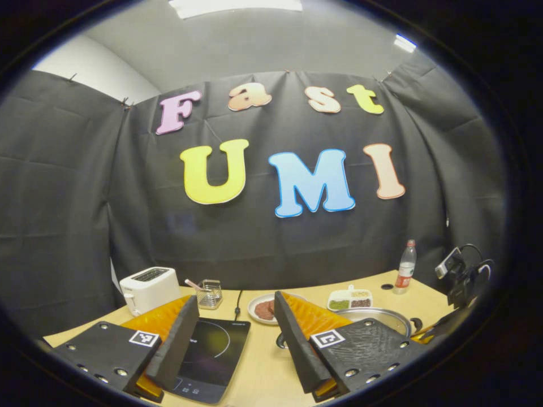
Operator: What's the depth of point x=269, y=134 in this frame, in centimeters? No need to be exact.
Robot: 86 centimeters
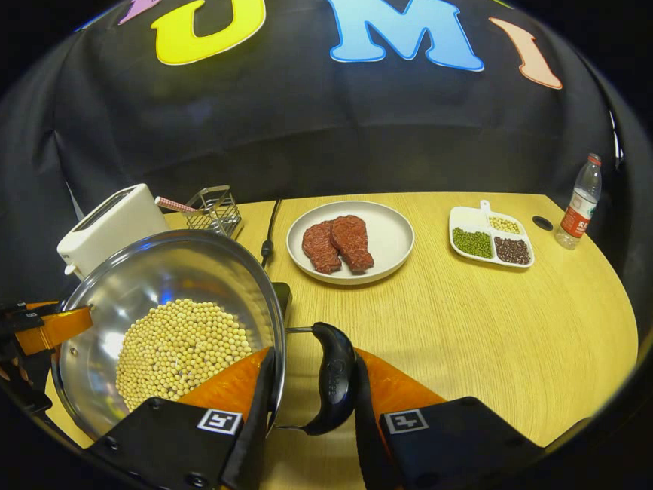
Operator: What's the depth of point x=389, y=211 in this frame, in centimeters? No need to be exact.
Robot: 44 centimeters
